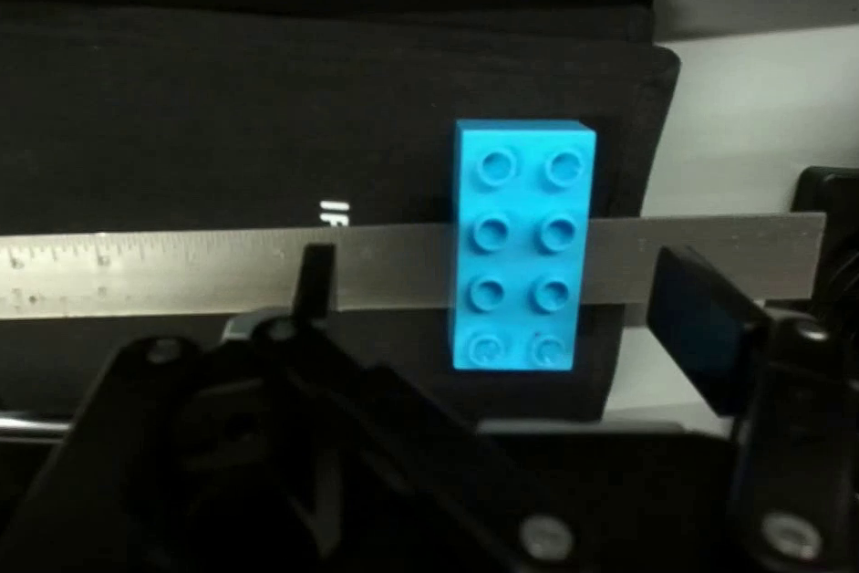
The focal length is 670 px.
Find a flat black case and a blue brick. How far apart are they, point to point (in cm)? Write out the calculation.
Flat black case: at (155, 118), depth ≈ 19.2 cm
Blue brick: at (523, 245), depth ≈ 17.6 cm
Offset across the image ≈ 10.9 cm
Depth offset = 19.2 − 17.6 = 1.6 cm
Straight-line distance = √(offset across the image² + depth offset²) = √(10.9² + 1.6²) = 11.0 cm
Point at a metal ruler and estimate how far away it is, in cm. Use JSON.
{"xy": [202, 271], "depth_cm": 18.0}
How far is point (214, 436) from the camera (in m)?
0.112
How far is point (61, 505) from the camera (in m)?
0.078
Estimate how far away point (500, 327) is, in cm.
18.1
